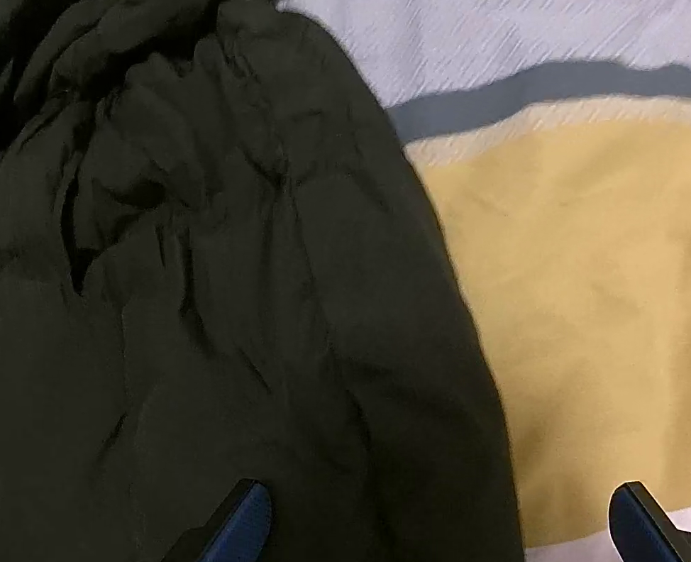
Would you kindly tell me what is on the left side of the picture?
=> It is a large piece of dark, wrinkled fabric that looks like a garment.
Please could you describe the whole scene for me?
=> A dark, wrinkled cloth item, probably a garment, covers the left and middle of the view. Beneath it, on the right, is a pale cloth with a yellow area and a grey band. Two blue-and-black gripper tips show at the bottom edge.
Guess how far the point @ (680, 276) is from the lens. Measure in centimetres.
=> Around 13.6 centimeters.
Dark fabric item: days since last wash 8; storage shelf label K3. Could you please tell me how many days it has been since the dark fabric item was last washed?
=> 8 days.
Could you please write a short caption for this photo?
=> A dark, crumpled piece of fabric lies over a yellow, grey and white patterned cloth.
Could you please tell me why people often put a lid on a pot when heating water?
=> A lid keeps heat and steam in, so the water boils sooner and less energy is used.
Is the spot at pixel (648, 367) or the spot at pixel (473, 50) the nearer one?
=> The closer one is the spot at pixel (648, 367).
